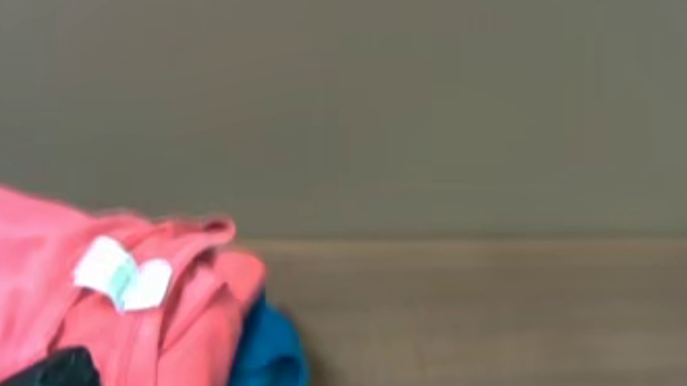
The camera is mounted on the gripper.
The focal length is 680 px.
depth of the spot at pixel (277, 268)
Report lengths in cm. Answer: 66.6 centimetres
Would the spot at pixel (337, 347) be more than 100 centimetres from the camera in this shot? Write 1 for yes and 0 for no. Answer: 0
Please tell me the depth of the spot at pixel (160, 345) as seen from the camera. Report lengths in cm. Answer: 41.5 centimetres
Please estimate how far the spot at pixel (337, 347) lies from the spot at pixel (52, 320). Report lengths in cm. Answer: 23.7 centimetres
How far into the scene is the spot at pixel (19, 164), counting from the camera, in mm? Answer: 663 millimetres
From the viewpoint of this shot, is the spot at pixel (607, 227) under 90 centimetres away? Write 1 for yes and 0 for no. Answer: 1
